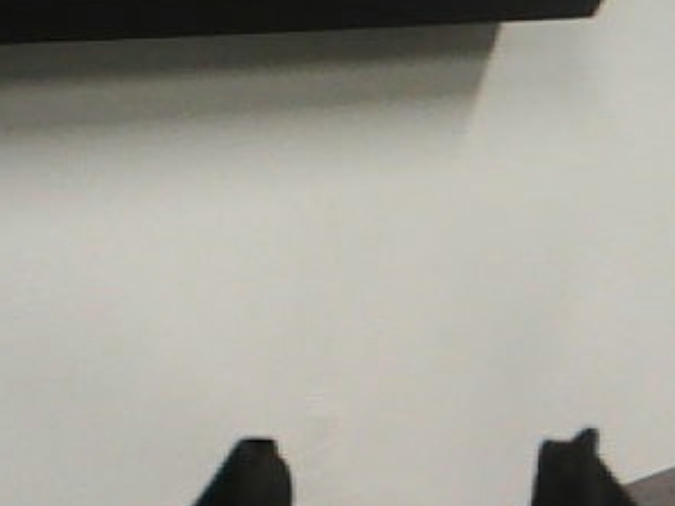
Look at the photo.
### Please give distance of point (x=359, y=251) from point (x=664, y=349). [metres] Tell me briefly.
Going straight from point (x=359, y=251) to point (x=664, y=349) covers 0.230 metres.

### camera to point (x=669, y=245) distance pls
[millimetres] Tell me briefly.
The z-distance from the camera to point (x=669, y=245) is 640 millimetres.

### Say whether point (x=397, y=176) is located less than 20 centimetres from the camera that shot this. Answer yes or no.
No.

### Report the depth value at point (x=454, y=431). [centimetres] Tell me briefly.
The camera is separated from point (x=454, y=431) by 60.0 centimetres.

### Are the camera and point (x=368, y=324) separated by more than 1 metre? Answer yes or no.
No.

